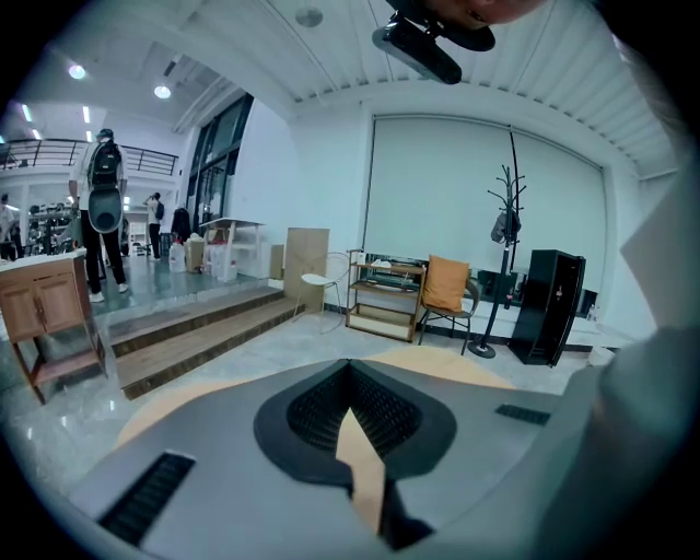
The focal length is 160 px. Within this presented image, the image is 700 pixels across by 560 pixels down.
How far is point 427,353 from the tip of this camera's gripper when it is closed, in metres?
0.574

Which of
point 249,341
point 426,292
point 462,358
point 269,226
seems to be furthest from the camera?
point 269,226

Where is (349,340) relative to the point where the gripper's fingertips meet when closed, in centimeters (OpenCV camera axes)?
(0.7, 49.7, 132.5)

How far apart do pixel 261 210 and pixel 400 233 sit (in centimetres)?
200.5

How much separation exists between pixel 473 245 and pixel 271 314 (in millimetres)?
2253

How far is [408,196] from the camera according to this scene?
5.615 ft

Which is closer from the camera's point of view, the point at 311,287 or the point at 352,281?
the point at 352,281

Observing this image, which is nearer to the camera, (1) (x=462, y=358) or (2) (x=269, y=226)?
(1) (x=462, y=358)

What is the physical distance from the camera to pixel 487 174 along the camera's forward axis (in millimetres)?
1345

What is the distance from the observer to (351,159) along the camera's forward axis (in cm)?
167.0

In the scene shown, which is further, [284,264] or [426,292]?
[284,264]

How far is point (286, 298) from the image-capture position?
2.045 m

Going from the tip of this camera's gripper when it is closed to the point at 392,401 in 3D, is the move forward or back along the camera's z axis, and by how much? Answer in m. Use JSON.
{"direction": "back", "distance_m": 0.040}

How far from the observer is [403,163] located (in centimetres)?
166.6

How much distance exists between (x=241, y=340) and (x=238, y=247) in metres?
1.177

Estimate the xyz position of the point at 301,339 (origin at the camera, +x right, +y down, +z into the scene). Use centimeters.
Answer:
(-40.5, 52.3, 136.5)

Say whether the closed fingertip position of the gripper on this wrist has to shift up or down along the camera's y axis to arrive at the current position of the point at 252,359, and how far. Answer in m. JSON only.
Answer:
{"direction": "down", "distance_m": 0.519}

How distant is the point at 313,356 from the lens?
1174mm

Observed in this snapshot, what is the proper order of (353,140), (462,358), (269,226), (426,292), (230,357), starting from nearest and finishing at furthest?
(462,358)
(230,357)
(426,292)
(353,140)
(269,226)

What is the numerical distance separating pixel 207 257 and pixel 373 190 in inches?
99.91

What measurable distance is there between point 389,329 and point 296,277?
129.4cm

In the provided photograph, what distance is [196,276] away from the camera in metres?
1.863

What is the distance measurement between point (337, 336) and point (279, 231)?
1610mm

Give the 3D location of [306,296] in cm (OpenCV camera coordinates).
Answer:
(-50.8, 21.5, 200.6)

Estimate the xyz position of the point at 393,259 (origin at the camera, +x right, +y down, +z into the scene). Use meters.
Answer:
(0.544, -0.240, 1.932)

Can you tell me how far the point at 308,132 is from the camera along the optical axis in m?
1.787

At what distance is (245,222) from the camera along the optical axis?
5.772 ft
